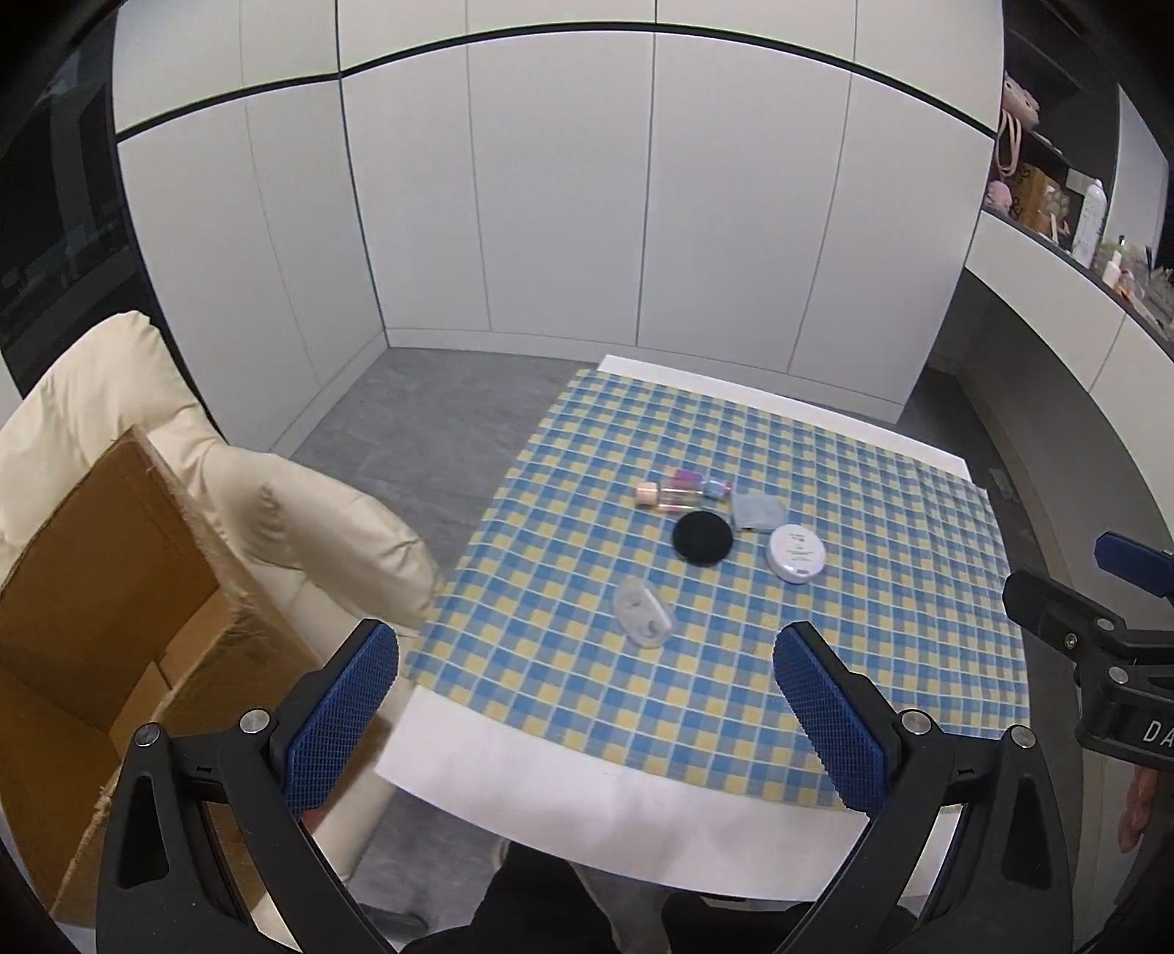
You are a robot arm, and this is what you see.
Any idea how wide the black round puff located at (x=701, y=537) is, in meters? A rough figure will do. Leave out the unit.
0.05

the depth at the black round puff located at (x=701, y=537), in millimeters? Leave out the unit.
375

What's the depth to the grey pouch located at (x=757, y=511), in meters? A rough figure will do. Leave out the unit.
0.38

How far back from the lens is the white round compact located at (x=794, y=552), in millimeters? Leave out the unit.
354

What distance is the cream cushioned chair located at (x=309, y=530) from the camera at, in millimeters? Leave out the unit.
328

